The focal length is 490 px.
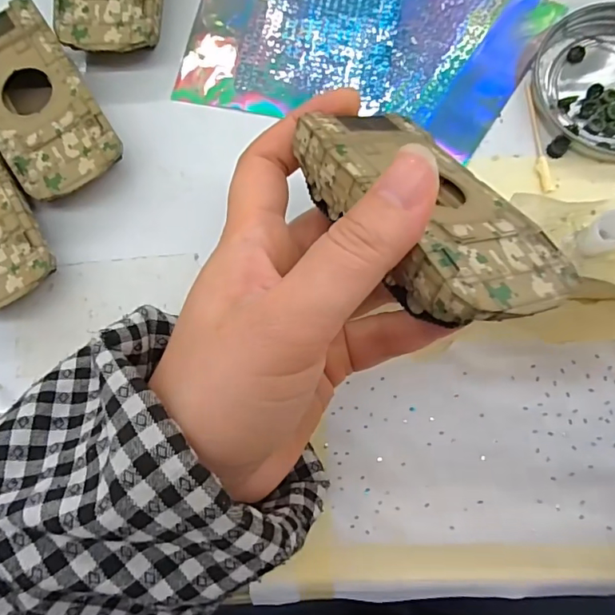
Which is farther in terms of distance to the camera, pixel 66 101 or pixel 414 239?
pixel 66 101

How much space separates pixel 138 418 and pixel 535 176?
216mm

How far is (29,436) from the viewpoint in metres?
0.14

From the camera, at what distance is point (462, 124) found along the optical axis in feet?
0.82

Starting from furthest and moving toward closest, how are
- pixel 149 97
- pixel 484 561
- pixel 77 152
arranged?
pixel 149 97
pixel 77 152
pixel 484 561

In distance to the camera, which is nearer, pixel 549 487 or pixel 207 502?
pixel 207 502

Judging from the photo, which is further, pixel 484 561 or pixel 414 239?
pixel 484 561

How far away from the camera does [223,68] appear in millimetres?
261

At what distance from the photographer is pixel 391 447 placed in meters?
0.22

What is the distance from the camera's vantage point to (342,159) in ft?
0.52

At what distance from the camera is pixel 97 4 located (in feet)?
0.81

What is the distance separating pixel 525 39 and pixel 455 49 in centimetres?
3.5

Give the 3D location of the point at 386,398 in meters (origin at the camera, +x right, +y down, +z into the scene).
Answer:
(0.036, 0.042, 0.223)

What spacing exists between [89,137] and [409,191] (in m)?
0.17

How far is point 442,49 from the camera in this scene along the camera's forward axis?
25.8cm

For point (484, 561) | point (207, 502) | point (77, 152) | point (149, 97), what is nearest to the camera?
point (207, 502)

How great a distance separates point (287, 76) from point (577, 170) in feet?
0.50

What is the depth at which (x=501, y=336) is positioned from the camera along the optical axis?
0.23m

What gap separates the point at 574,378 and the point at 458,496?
7.5cm

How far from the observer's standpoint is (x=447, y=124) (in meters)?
0.25

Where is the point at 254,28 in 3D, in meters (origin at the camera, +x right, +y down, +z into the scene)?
(-0.028, -0.145, 0.266)

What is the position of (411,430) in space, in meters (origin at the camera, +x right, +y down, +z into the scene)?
(0.047, 0.056, 0.220)

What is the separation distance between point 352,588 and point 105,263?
7.47 inches
